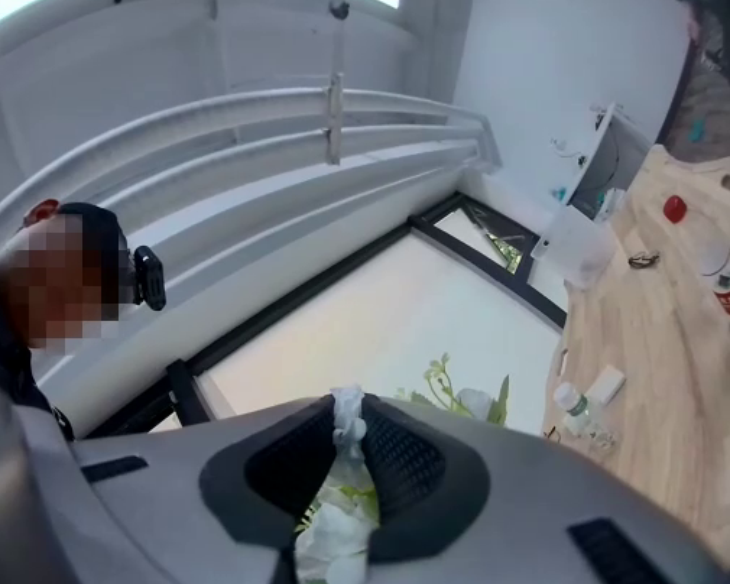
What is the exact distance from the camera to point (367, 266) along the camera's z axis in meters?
1.272

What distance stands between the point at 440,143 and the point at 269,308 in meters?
2.025

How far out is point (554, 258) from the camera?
1.569 meters

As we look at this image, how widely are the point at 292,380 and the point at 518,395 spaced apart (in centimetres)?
102.6

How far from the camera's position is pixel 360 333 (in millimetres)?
1000

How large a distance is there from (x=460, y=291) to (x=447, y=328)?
11.56 inches

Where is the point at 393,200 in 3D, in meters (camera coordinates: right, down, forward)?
(0.171, -0.531, 1.198)

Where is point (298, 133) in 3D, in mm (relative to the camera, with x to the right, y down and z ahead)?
(-282, -688, 790)

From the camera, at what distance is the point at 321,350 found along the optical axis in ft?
3.027

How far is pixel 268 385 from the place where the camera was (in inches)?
31.35

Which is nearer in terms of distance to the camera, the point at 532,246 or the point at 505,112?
the point at 532,246

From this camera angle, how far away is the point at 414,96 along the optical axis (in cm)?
224.0

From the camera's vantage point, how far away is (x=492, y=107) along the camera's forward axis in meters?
1.813

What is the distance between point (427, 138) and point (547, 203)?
1677 millimetres

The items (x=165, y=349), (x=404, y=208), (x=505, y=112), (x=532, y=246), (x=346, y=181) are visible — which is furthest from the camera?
(x=505, y=112)

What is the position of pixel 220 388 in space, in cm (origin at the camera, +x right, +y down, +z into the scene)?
(-59.0, 40.2, 75.2)

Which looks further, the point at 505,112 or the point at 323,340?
the point at 505,112

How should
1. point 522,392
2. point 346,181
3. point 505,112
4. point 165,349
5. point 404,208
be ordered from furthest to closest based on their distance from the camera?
point 505,112 > point 404,208 > point 346,181 > point 522,392 > point 165,349

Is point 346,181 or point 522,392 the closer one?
point 522,392

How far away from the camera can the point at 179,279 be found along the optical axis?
25.69 inches

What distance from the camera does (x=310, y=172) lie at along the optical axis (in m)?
0.997

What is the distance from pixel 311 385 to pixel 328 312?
0.354 metres

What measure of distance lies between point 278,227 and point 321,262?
26.8 centimetres
